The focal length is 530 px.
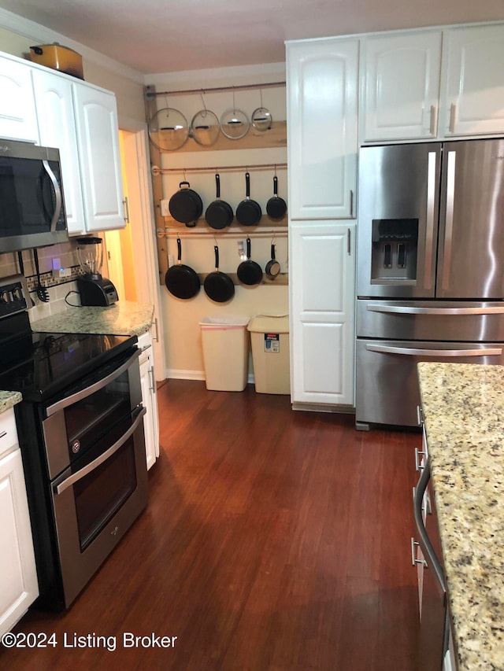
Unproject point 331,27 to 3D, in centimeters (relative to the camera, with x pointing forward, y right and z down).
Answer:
(297, 45, -173)

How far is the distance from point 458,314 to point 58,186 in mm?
2284

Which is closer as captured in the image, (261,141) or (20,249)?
(20,249)

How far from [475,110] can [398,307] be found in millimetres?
1193

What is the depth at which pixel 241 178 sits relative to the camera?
402 centimetres

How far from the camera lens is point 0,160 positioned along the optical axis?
2.02 meters

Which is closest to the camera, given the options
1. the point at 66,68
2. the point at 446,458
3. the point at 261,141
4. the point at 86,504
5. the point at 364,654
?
the point at 446,458

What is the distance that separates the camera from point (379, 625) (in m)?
1.89

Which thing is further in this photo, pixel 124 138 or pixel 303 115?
pixel 124 138

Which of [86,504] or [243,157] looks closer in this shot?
[86,504]

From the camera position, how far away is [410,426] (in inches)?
133

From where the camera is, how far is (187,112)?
401 centimetres

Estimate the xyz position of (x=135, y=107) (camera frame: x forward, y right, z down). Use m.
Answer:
(3.91, -0.86, -1.69)

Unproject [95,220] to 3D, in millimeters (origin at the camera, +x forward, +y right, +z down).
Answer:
(2852, -844, -621)

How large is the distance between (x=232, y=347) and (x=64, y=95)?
215cm

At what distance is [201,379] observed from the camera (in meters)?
4.49

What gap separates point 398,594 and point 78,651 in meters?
1.18

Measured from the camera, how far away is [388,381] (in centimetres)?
332

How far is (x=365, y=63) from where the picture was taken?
3.09 meters

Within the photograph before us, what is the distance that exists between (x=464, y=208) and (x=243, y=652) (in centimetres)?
249

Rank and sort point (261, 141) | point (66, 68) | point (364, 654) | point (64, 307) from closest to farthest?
1. point (364, 654)
2. point (66, 68)
3. point (64, 307)
4. point (261, 141)

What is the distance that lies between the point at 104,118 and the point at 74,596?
2.36 m

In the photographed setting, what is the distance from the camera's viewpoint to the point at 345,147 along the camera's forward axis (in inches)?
128
